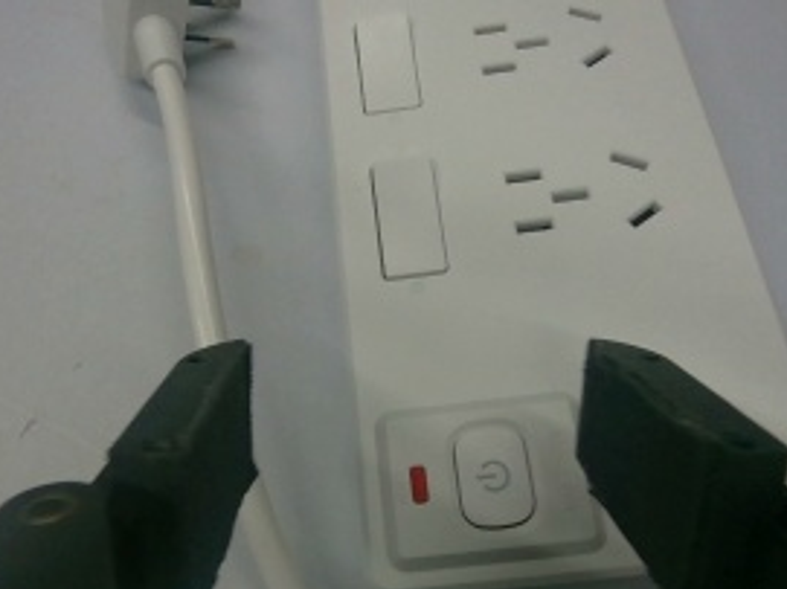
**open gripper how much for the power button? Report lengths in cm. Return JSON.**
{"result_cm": 1.3}

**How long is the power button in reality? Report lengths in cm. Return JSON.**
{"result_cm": 1.9}

